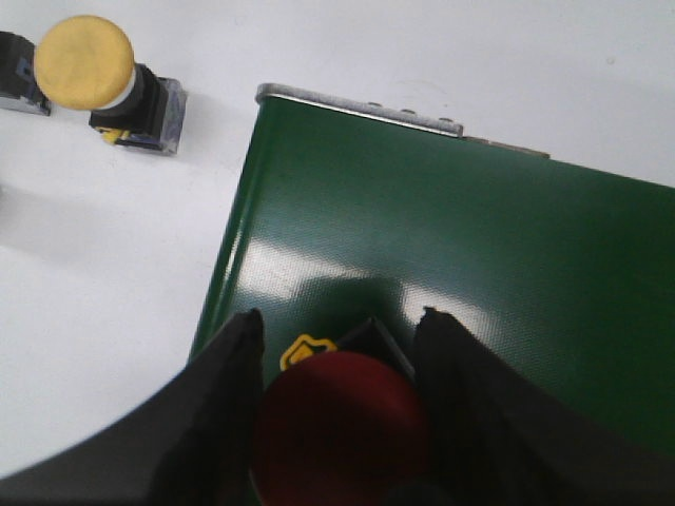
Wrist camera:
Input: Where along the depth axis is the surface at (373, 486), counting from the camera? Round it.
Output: around 0.10 m
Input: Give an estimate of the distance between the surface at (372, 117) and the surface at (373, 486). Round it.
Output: around 0.13 m
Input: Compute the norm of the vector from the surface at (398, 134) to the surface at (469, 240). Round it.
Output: around 0.05 m
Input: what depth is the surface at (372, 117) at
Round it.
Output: around 0.19 m
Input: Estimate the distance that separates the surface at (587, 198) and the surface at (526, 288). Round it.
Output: around 0.04 m
